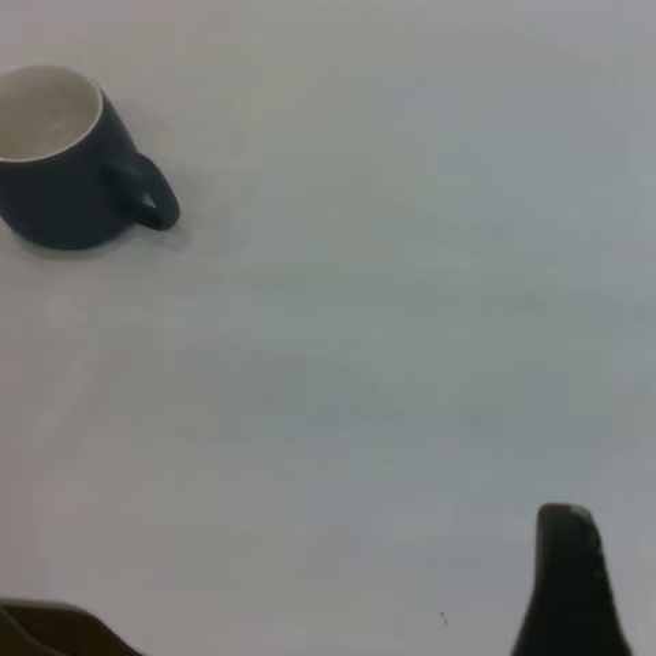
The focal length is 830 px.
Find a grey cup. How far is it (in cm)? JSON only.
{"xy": [59, 161], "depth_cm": 48.7}
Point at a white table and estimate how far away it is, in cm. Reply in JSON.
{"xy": [453, 342], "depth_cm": 53.0}
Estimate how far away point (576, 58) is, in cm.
65.1
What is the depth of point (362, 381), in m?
0.516
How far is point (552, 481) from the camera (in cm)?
48.7
